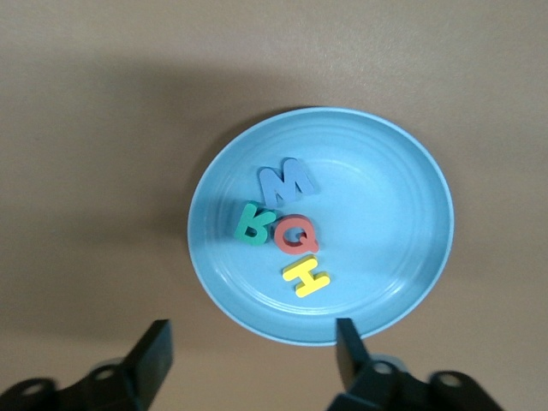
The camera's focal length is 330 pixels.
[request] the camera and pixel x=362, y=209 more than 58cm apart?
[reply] No
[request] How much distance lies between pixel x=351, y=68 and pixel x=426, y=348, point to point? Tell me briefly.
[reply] Approximately 26.2cm.
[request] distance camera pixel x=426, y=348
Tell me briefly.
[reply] 31.3cm or so.
